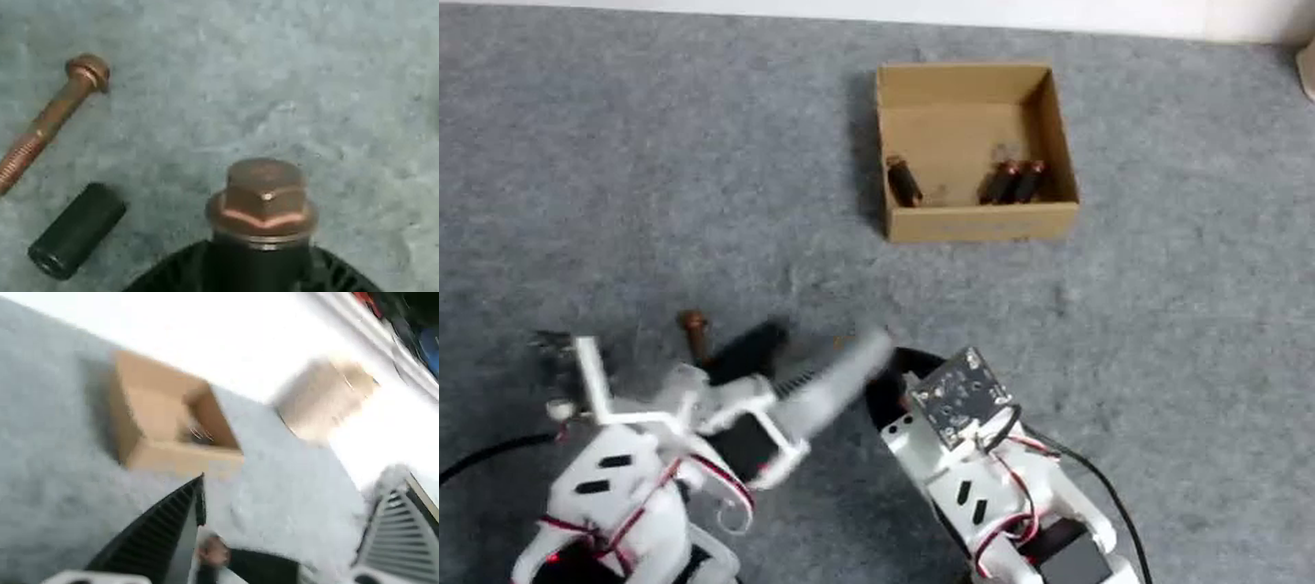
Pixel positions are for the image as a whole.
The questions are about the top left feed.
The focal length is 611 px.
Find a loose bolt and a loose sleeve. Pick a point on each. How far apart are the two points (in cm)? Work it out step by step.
Loose bolt: pixel (44, 128), depth: about 25.0 cm
Loose sleeve: pixel (76, 228), depth: about 21.9 cm
Gap across the image: about 4.4 cm
Depth gap = 25.0 - 21.9 = 3.1 cm
Total distance = sqrt(gap across the image^2 + depth gap^2) = sqrt(4.4^2 + 3.1^2) = 5.4 cm
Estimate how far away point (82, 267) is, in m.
0.223
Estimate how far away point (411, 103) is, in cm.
30.2
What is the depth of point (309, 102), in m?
0.293
